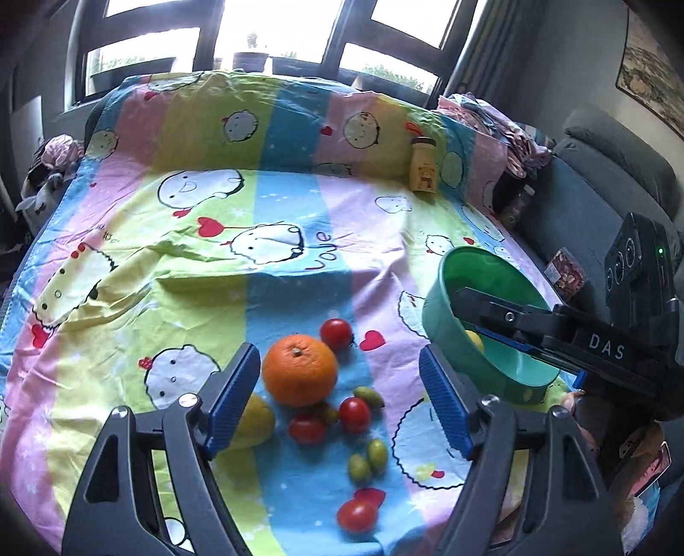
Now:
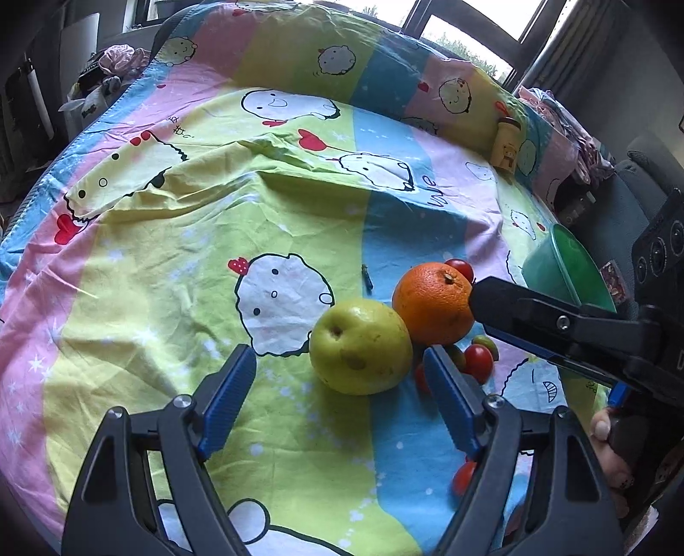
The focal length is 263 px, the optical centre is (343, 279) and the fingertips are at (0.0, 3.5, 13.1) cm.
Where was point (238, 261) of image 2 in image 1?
[144, 360]
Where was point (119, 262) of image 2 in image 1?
[79, 361]
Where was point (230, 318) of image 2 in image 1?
[143, 401]
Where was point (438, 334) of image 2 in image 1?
[294, 399]
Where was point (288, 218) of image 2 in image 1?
[182, 315]
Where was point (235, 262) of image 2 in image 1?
[142, 361]
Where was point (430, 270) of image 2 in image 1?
[282, 345]
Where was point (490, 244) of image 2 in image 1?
[382, 290]
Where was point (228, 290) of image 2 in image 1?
[140, 382]
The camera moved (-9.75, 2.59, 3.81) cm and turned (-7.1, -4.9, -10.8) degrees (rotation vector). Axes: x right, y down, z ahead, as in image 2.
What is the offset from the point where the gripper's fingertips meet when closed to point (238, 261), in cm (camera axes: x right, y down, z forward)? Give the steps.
Match in image 1: (144, 360)
Lens distortion: too large to triangulate
Estimated depth: about 14.8 cm
Right of the camera: about -6.3 cm
Down from the camera: about -1.1 cm
From the fingertips = (right, down, depth) - fingertips = (-6.3, -1.1, 14.8) - (0.0, 3.5, 13.1) = (-6.3, -4.6, 1.7) cm
Would closing now pinch that exact spot? no
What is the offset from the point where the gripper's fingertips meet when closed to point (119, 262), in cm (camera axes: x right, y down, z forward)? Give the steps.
Match in image 1: (79, 361)
Lens distortion: too large to triangulate
Estimated depth: about 14.7 cm
Right of the camera: about -17.3 cm
Down from the camera: about -1.4 cm
From the fingertips = (right, down, depth) - fingertips = (-17.3, -1.4, 14.7) - (0.0, 3.5, 13.1) = (-17.3, -4.9, 1.6) cm
Would closing now pinch that exact spot? no
